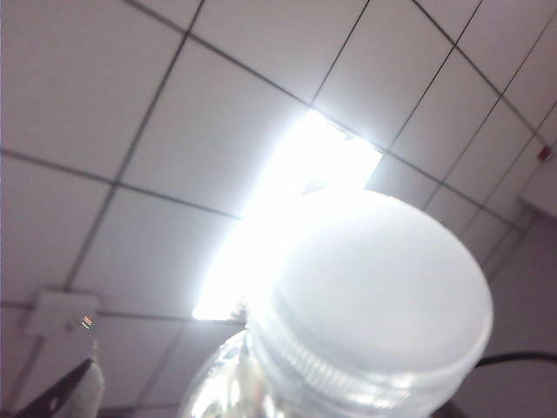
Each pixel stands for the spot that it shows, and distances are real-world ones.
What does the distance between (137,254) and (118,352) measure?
49.0 cm

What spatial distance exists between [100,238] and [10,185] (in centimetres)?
30.3

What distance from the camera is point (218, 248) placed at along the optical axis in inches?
59.73

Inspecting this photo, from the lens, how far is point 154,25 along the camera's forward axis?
3.352ft

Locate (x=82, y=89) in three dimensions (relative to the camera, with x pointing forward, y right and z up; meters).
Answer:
(1.040, -0.526, 0.309)

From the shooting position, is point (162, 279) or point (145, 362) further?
point (145, 362)

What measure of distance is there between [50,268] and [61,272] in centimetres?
3.5

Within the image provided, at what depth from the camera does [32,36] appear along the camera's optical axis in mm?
933

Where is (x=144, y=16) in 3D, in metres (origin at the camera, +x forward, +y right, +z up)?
(1.003, -0.351, 0.480)

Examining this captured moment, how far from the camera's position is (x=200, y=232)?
1443mm

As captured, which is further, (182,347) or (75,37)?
(182,347)

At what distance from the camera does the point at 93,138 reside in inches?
43.93

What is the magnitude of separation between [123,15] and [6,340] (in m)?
1.133

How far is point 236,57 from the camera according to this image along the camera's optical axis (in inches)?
45.19

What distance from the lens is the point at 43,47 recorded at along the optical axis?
3.134 feet

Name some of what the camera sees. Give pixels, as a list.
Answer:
- white cap (382,288)

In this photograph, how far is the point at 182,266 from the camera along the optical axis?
149.6 cm

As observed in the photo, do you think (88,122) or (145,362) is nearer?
(88,122)
